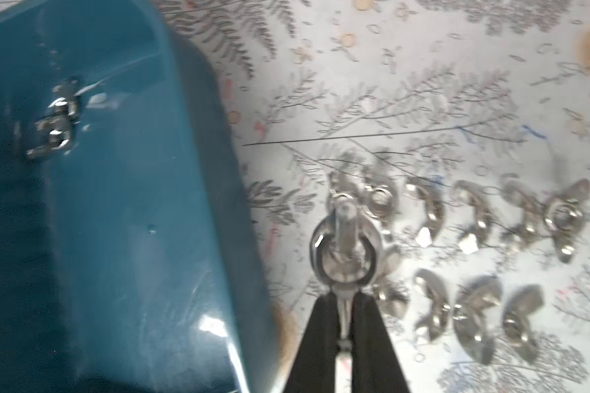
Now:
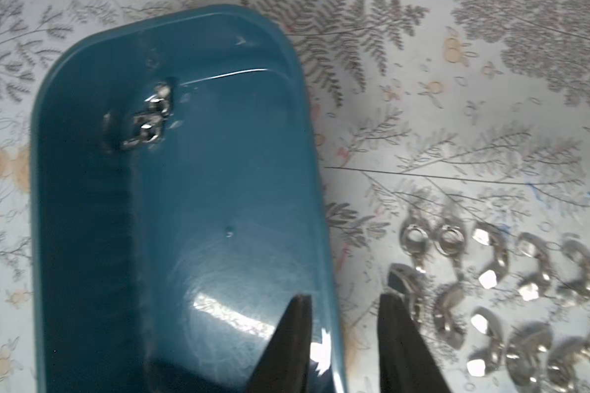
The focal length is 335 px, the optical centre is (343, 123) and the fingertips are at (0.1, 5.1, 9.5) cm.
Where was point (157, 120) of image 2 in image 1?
[63, 123]
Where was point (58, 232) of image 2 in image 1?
out of view
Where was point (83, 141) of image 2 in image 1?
out of view
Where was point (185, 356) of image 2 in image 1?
[119, 368]
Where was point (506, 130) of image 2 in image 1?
[428, 73]
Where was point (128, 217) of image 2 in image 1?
[45, 230]
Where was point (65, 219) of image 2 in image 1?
out of view
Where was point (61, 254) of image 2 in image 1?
out of view
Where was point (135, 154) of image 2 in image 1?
[48, 163]
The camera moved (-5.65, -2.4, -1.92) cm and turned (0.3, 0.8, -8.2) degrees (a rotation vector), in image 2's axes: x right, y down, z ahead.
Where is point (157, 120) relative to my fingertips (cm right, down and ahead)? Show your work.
In image 1: (63, 123)
Lens distortion: small
With the camera's turn undone = (63, 123) rotated by (-0.3, -0.8, 8.2) degrees = (58, 84)
Disparity in x = 58 - 157 = -99 px
Pixels from centre = 58 - 343 = -285 px
Depth = (focal length * move right - pixels from centre * move ahead) / disparity = (335 * (-5.65) - (-285) * (-1.92)) / (-99) = (-1892.75 - 547.2) / (-99) = -2439.95 / (-99) = 24.6 cm
Right of the camera = (x - centre x) * depth / focal length = (157 - 343) * 24.6 / 335 = -13.7 cm
Down from the camera = (y - centre y) * depth / focal length = (120 - 123) * 24.6 / 335 = -0.2 cm
From the fingertips = (right, down, depth) - fingertips = (-13.7, -0.2, 24.6) - (0.1, 5.1, 9.5) = (-13.8, -5.3, 15.1) cm
Is that point where the fingertips would close? no
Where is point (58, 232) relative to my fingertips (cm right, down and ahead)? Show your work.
In image 1: out of view, so can't triangulate
Depth by eye ~ 19.5 cm
Right of the camera ~ -16.7 cm
Down from the camera ~ 5.9 cm
From the fingertips = (right, down, depth) - fingertips = (-16.7, 5.9, 19.5) - (0.1, 5.1, 9.5) = (-16.8, 0.8, 10.0) cm
Is that point where the fingertips would close? no
